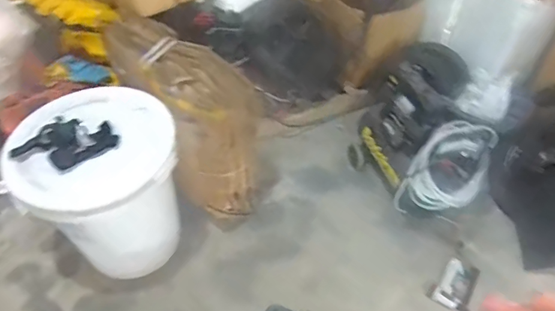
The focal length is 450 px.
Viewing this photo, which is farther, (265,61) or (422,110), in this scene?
(265,61)

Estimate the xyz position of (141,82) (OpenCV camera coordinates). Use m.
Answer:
(-0.467, -0.251, 1.528)

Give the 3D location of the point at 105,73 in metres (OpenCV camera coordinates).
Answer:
(-0.680, -0.326, 1.767)

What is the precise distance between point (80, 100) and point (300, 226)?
2.832 ft

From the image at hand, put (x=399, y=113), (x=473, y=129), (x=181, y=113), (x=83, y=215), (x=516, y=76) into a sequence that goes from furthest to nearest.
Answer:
(x=516, y=76)
(x=399, y=113)
(x=473, y=129)
(x=181, y=113)
(x=83, y=215)

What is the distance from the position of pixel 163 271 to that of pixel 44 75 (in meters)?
0.898

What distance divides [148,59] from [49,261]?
778 mm

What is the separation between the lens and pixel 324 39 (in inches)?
76.91

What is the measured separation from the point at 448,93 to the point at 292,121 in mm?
644

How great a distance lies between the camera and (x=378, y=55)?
6.639ft

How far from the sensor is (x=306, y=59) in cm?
195.4

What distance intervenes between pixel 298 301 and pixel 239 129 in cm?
66.7

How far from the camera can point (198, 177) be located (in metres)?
1.402

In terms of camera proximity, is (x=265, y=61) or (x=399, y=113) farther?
(x=265, y=61)

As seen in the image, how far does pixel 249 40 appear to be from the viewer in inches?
71.90

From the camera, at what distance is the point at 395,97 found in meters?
1.601

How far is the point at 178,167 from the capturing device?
4.522ft

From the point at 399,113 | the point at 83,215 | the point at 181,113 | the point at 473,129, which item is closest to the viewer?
the point at 83,215

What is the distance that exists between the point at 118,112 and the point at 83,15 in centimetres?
51.0

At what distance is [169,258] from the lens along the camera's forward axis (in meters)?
1.551

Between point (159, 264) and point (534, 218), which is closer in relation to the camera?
point (159, 264)

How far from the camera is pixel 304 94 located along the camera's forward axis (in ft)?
6.553

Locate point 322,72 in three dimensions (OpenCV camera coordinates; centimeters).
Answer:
(20.2, -37.4, 199.6)
